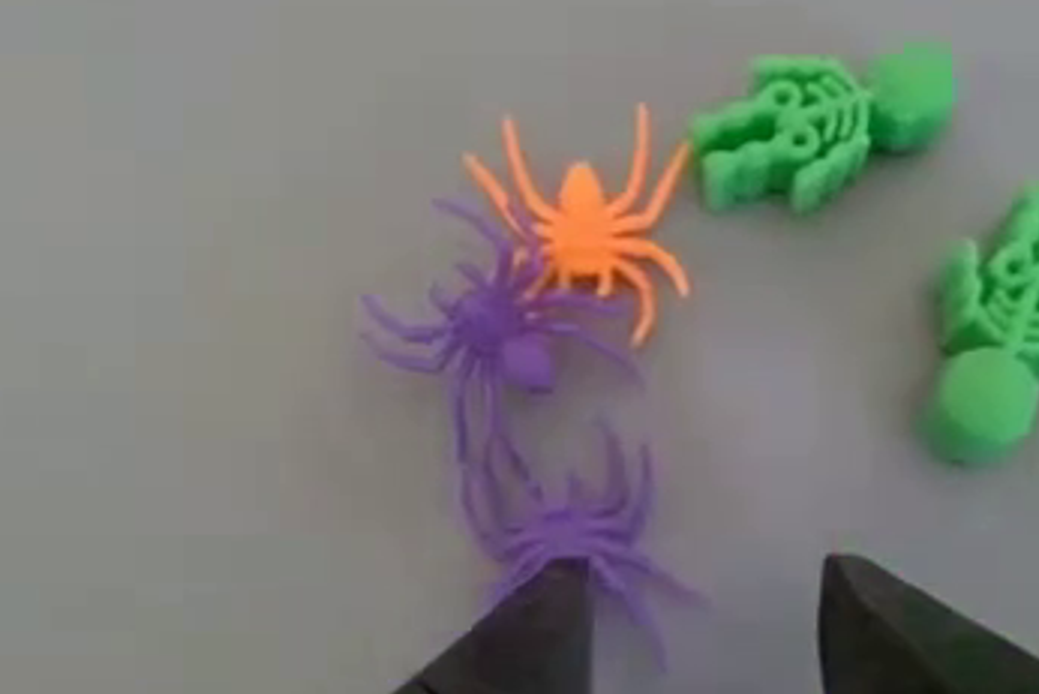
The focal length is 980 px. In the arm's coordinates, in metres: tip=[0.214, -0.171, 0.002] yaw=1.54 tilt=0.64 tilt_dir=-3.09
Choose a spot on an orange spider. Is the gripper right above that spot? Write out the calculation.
Orange spider: at (578, 220)
Spot straight below the gripper: (708, 618)
Error right in the picture ≈ -0.017 m
Error up in the picture ≈ 0.051 m
Picture right, in the arm's axes = (cos(yaw), sin(yaw)) = (cos(1.54), sin(1.54)) = (0.031, 1.000)
Picture up, in the arm's axes = (-sin(yaw), cos(yaw)) = (-1.000, 0.031)
Move = error right × picture right + error up × picture up = -0.017 × (0.031, 1.000) + 0.051 × (-1.000, 0.031) = (-0.052, -0.015) m
Goal = tip + move = (0.214, -0.171) + (-0.052, -0.015) = (0.162, -0.186) m
Distance to move = √((-0.052)² + (-0.015)²) = 0.054 m
Lined up (within 0.02 m)? 0.054 ≥ 0.02, so no
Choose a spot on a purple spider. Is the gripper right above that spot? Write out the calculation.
Purple spider: at (560, 518)
Spot straight below the gripper: (708, 618)
Error right in the picture ≈ -0.018 m
Error up in the picture ≈ 0.012 m
Picture right, in the arm's axes = (cos(yaw), sin(yaw)) = (cos(1.54), sin(1.54)) = (0.031, 1.000)
Picture up, in the arm's axes = (-sin(yaw), cos(yaw)) = (-1.000, 0.031)
Move = error right × picture right + error up × picture up = -0.018 × (0.031, 1.000) + 0.012 × (-1.000, 0.031) = (-0.013, -0.018) m
Goal = tip + move = (0.214, -0.171) + (-0.013, -0.018) = (0.201, -0.189) m
Distance to move = √((-0.013)² + (-0.018)²) = 0.022 m
Lined up (within 0.02 m)? 0.022 ≥ 0.02, so no
